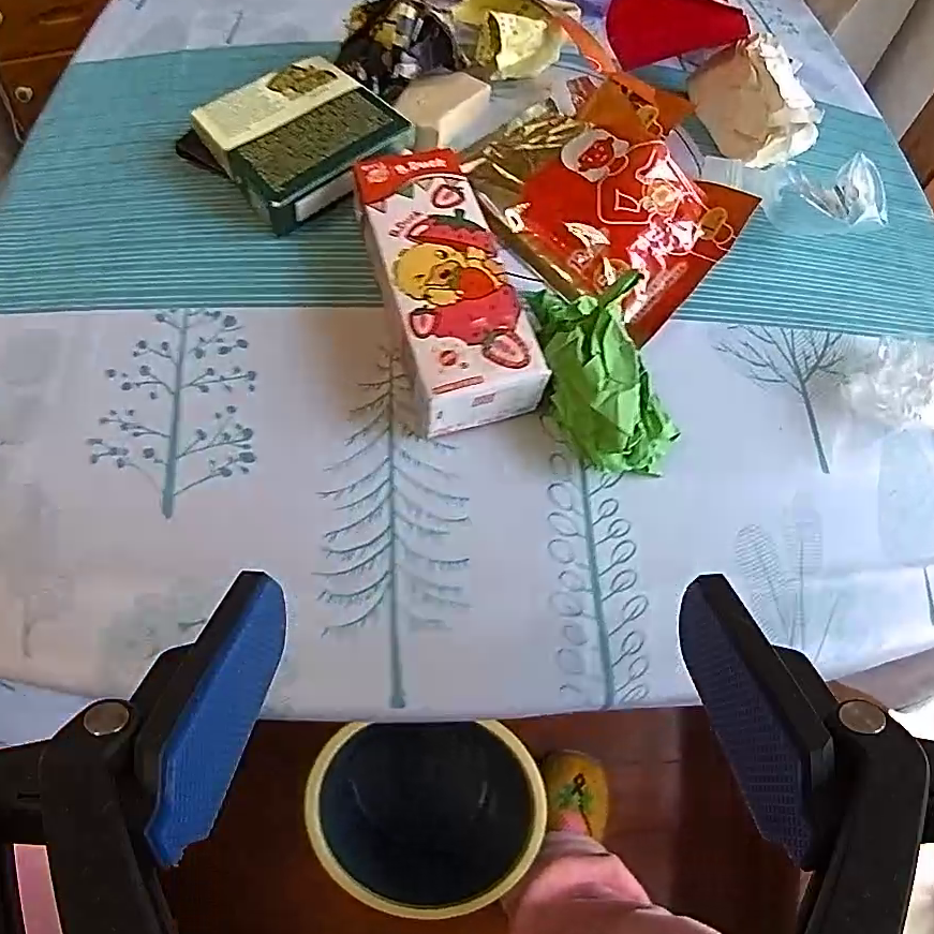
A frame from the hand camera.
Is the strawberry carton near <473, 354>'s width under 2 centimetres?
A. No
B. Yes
A. No
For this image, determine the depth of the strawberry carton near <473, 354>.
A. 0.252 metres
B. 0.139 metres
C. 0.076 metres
A. 0.252 metres
